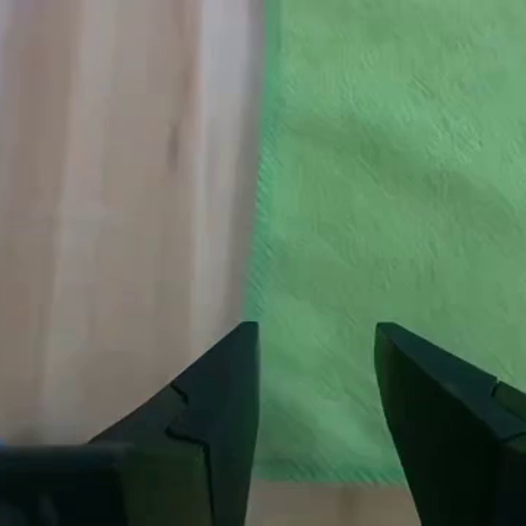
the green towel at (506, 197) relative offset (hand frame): right: 5.7 cm, up: 2.3 cm, forward: 4.5 cm
